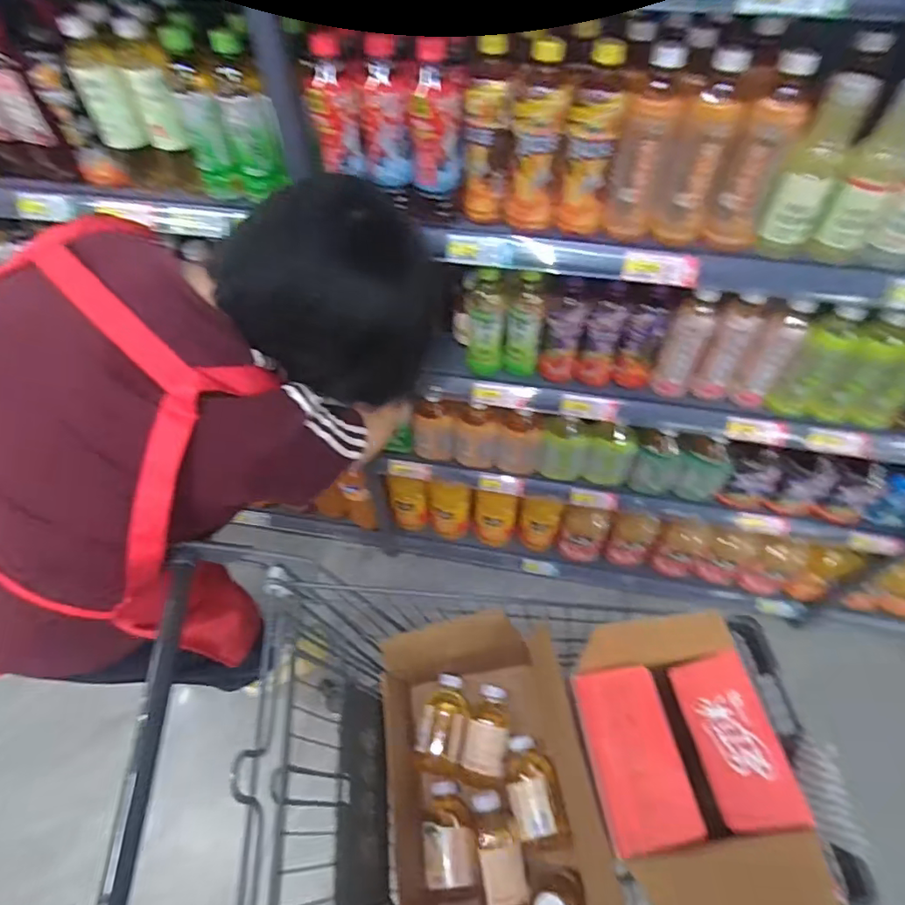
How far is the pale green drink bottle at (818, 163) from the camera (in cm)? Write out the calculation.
Opposite edges: (861, 73), (771, 254)
Physical size ~ 24.7 cm
Size in the image = sqrt((861 - 771)**2 + (254 - 73)**2) = 202 px
Focal length ~ 540 px
Depth = focal length * physical size / size in the image = 540 * 24.7 / 202 = 66.0 cm
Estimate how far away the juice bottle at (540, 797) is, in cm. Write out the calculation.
Opposite edges: (515, 735), (543, 846)
Physical size ~ 17.9 cm
Size in the image = sqrt((543 - 515)**2 + (846 - 735)**2) = 114 px
Depth = focal length * physical size / size in the image = 540 * 17.9 / 114 = 84.8 cm
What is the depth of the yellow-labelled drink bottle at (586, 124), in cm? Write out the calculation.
Opposite edges: (612, 36), (567, 235)
Physical size ~ 25.9 cm
Size in the image = sqrt((612 - 567)**2 + (235 - 36)**2) = 204 px
Depth = focal length * physical size / size in the image = 540 * 25.9 / 204 = 68.6 cm
